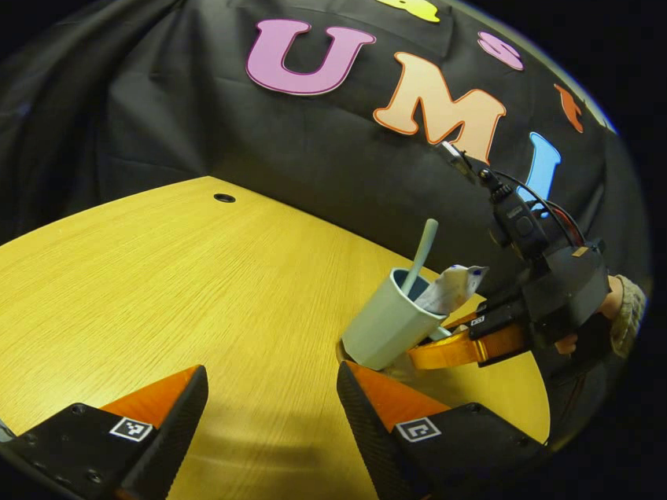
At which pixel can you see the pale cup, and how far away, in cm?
(388, 327), 23.1 cm

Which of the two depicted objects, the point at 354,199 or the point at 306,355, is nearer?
the point at 306,355

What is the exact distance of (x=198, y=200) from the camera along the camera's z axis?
0.488 meters

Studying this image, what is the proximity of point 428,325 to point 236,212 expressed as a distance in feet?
1.463

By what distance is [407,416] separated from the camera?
86mm

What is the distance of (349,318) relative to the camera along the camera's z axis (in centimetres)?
34.2

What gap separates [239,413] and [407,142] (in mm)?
678

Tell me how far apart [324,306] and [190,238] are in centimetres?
23.5

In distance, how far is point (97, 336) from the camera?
13.5 cm

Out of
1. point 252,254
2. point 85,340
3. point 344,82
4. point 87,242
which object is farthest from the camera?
point 344,82

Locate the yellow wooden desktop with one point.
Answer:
(150, 291)

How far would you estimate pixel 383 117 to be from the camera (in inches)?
21.51

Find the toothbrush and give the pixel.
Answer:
(421, 253)

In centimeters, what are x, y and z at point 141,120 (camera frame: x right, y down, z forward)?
(-47.5, -41.6, 44.1)

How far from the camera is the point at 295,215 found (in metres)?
0.639

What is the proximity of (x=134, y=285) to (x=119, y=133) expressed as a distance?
1.889 feet

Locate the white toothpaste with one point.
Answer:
(455, 284)

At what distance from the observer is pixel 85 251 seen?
204 mm

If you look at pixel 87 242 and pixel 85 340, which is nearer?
pixel 85 340

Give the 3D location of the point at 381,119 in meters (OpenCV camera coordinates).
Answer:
(0.141, -0.369, 0.549)

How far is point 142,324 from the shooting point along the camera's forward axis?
17.8cm
